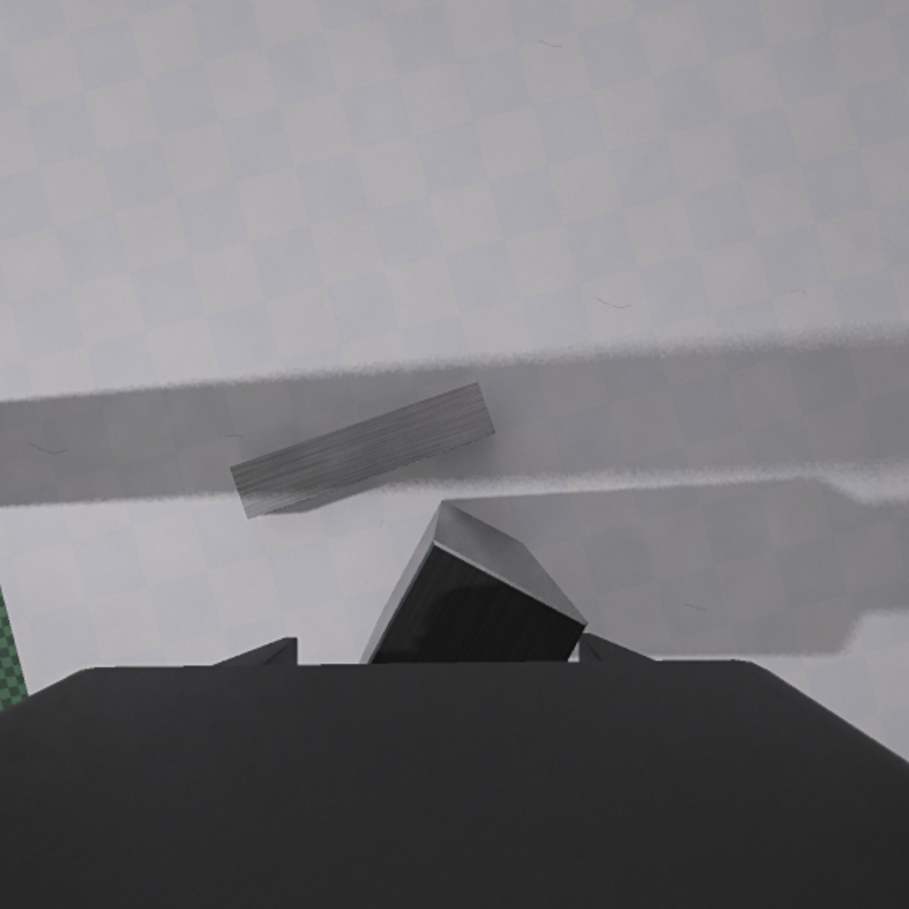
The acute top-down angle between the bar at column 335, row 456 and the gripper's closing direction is 18°.
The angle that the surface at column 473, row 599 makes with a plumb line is 90°.
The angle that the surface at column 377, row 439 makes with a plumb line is 90°.
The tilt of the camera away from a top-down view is 0°.
